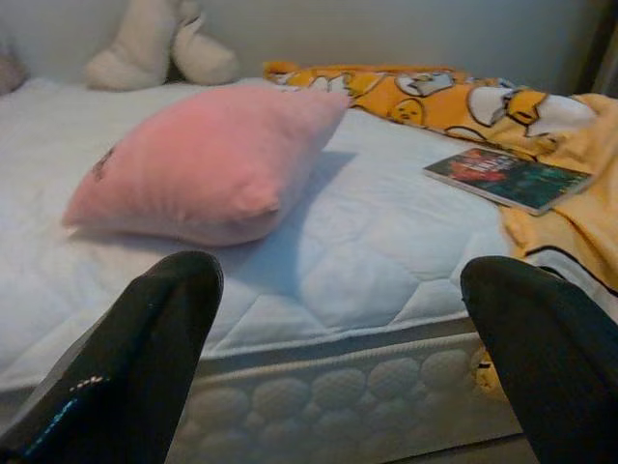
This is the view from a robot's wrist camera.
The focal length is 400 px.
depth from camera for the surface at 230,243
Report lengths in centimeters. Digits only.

43.1

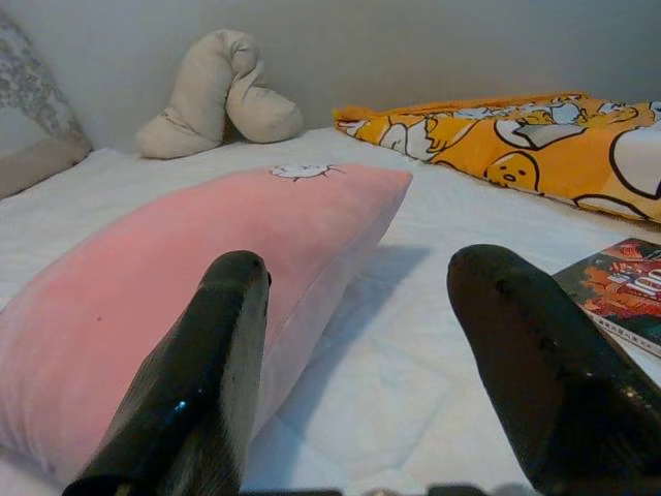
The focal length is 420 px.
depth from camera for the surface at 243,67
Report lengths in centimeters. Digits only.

116.6

